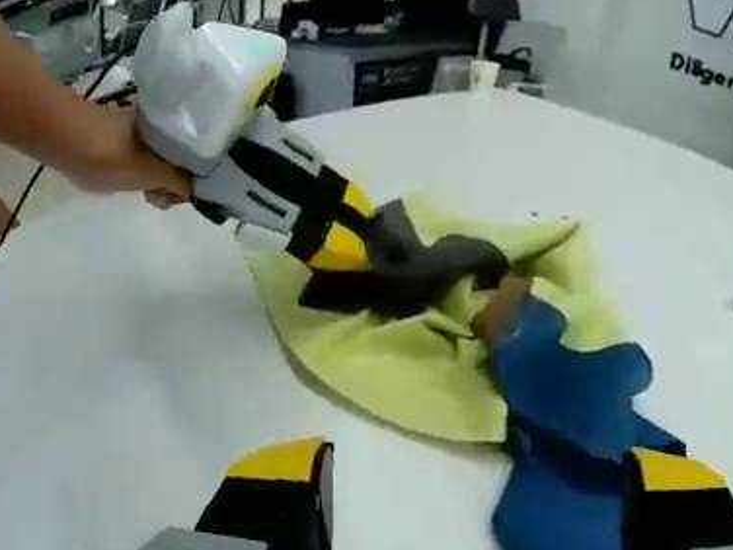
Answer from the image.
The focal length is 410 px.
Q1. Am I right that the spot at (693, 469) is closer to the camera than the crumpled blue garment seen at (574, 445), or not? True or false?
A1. true

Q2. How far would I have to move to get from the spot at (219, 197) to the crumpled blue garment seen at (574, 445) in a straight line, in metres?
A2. roughly 0.231 metres

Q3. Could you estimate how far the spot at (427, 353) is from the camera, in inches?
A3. roughly 10.0 inches

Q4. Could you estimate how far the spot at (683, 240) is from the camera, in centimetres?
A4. roughly 36.1 centimetres

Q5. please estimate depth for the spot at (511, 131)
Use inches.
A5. roughly 25.7 inches

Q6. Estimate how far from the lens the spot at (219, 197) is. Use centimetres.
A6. roughly 22.9 centimetres

